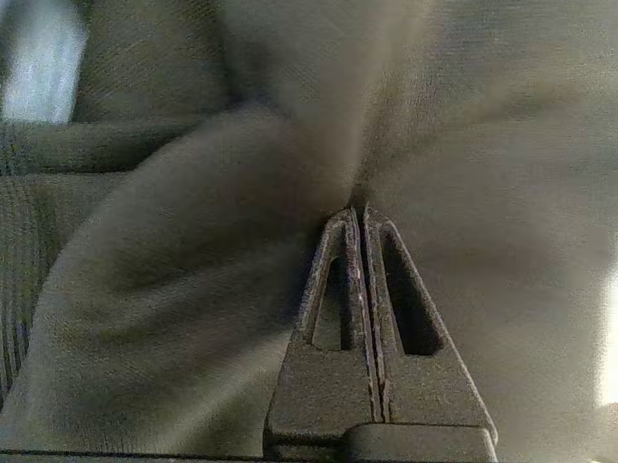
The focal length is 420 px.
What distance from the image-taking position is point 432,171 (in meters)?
0.140

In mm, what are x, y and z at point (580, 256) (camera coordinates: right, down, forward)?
(98, 9, 149)

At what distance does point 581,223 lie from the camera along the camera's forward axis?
14.8cm

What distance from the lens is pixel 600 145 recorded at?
144mm

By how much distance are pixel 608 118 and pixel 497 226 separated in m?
0.053

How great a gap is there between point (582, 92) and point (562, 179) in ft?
0.095

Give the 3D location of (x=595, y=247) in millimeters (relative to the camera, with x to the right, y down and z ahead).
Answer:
(103, 6, 148)

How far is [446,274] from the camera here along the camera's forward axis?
0.142 meters

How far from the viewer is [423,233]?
14.0cm

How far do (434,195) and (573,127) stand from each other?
0.177 ft

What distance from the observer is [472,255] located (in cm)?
14.4

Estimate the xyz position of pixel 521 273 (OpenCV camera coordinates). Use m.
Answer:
(0.076, 0.015, 0.148)

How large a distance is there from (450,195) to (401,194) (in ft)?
0.055

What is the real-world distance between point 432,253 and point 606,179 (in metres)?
0.070

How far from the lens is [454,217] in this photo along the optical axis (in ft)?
0.462

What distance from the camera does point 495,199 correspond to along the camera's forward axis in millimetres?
141

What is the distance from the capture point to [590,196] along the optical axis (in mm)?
147

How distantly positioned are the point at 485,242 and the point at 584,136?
5.0cm
